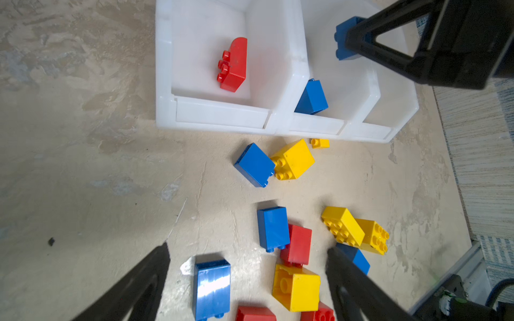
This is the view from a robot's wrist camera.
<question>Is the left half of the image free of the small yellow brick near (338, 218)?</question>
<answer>yes</answer>
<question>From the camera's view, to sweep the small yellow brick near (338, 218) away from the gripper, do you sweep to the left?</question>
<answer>no</answer>
